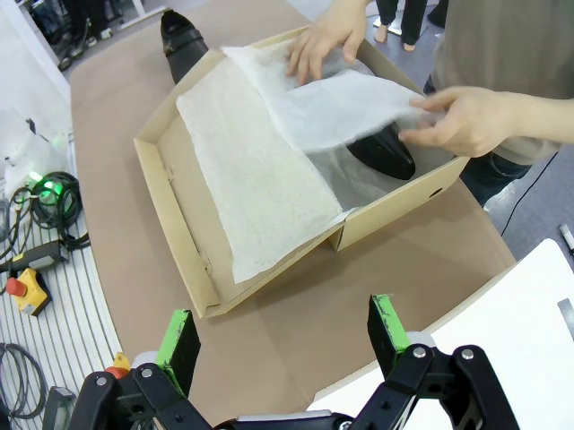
1. Out of the point at 356,274 and the point at 471,398, which is closer in?
The point at 471,398 is closest.
2. Out of the point at 221,40 and the point at 291,106, which is closer in?
The point at 291,106 is closest.
3. In this image, is the point at 262,358 over 30 cm away from the camera? (yes/no)
Yes
4. Find the depth of the point at 346,22. Use centimeters.
Estimated at 42.2 cm.
